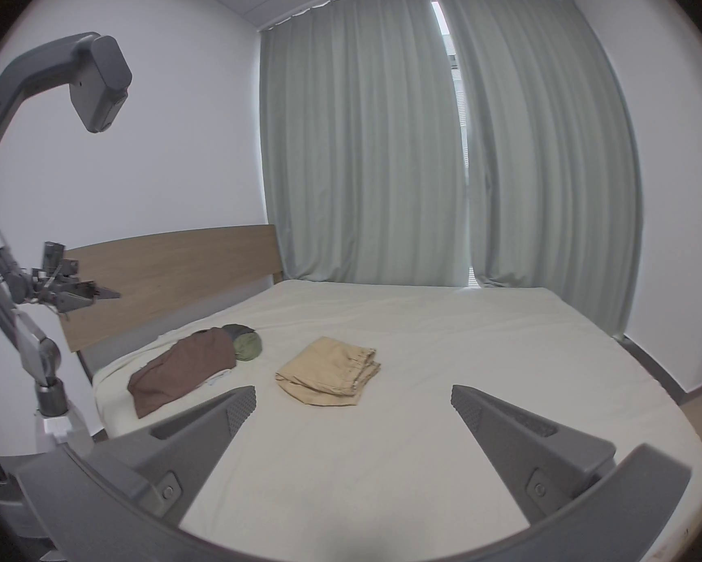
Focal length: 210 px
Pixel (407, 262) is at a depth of 1.41 metres.
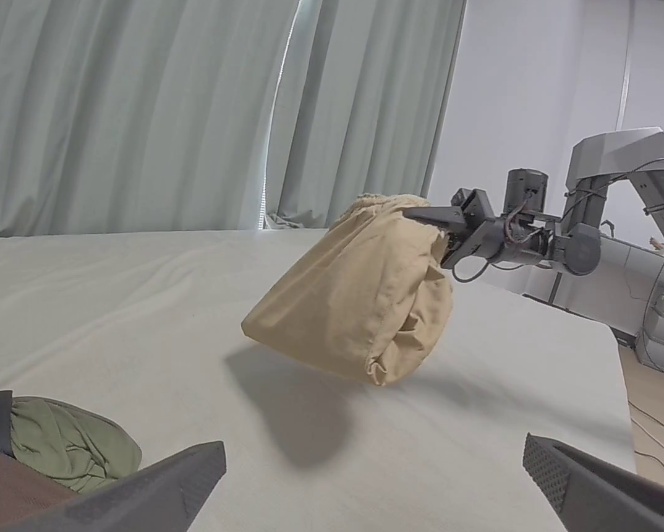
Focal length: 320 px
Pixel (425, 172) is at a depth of 2.22 metres.
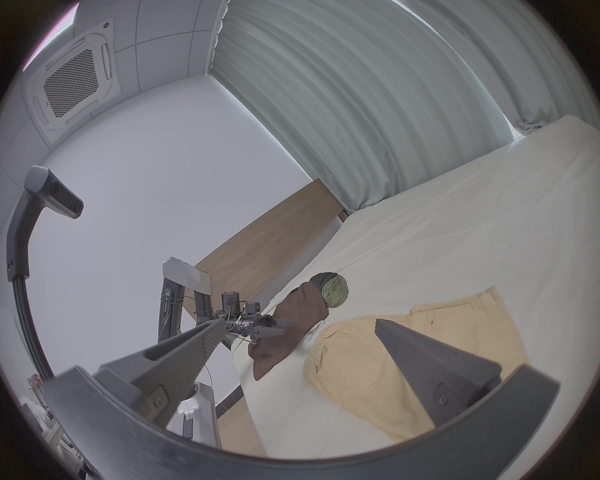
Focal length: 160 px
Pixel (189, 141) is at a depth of 1.08 metres.
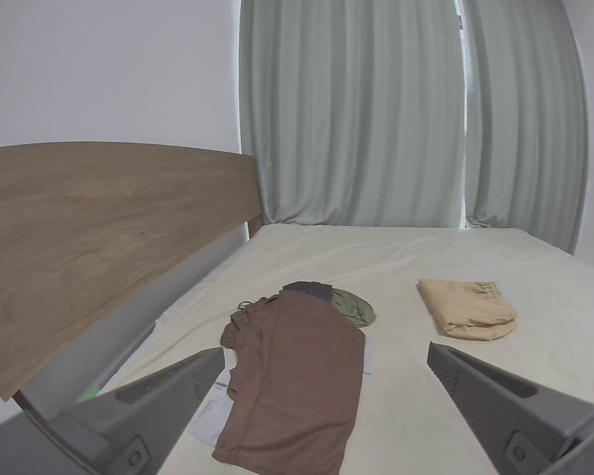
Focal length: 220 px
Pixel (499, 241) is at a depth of 0.97 metres.
